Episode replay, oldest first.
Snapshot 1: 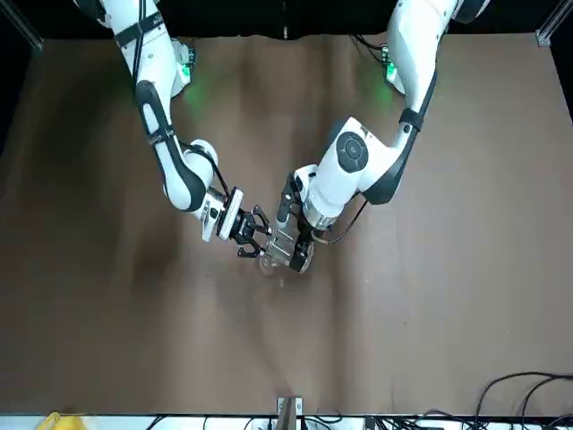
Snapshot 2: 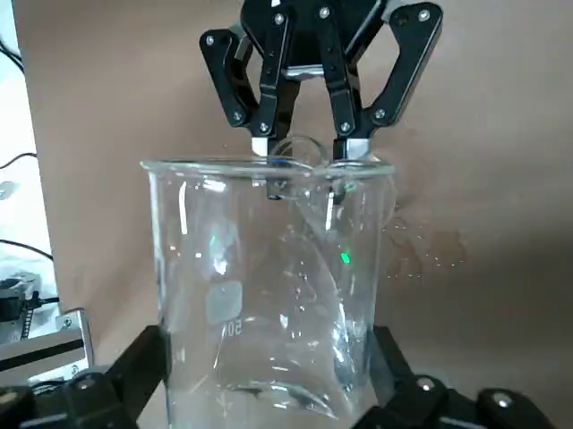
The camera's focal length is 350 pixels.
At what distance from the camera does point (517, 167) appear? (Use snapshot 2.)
about 319 millimeters

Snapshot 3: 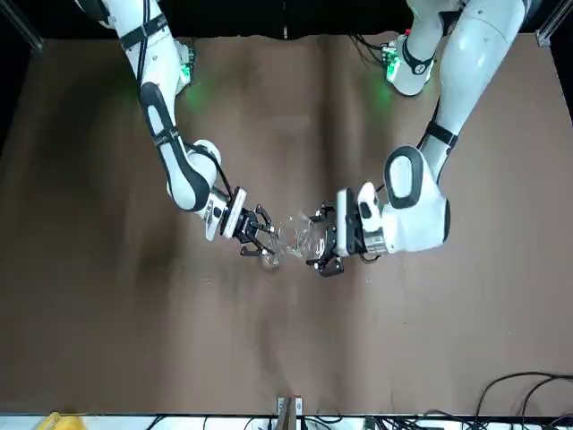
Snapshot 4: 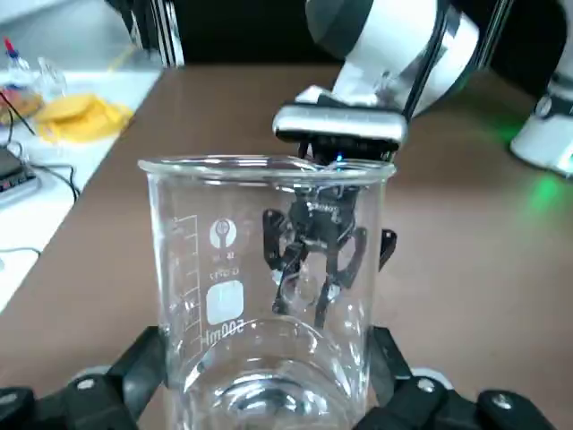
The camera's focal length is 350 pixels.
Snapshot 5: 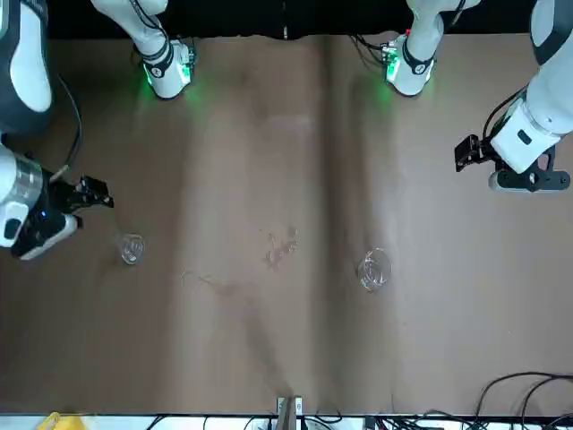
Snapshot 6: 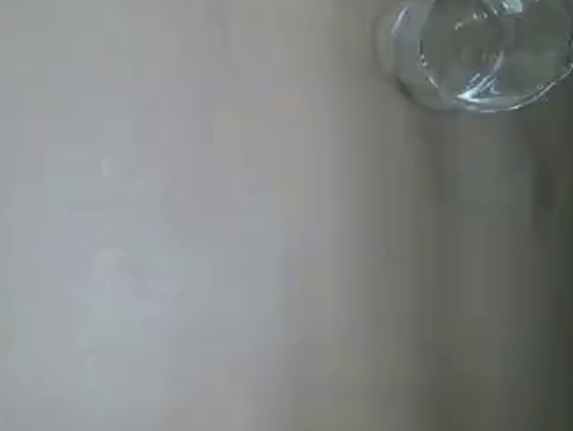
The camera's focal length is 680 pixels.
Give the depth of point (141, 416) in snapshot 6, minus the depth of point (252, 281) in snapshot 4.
416 millimeters

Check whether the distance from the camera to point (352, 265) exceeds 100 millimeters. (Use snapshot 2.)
yes

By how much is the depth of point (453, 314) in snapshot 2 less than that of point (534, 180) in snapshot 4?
409 millimeters

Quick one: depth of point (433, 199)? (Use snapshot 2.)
about 337 millimeters

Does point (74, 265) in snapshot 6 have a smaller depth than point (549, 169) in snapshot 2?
no

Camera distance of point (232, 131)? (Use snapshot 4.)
about 879 millimeters

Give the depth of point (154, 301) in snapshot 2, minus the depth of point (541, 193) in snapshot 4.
-284 millimeters

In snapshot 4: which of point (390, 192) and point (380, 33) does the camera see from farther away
point (390, 192)

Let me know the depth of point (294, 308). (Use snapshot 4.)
about 178 millimeters

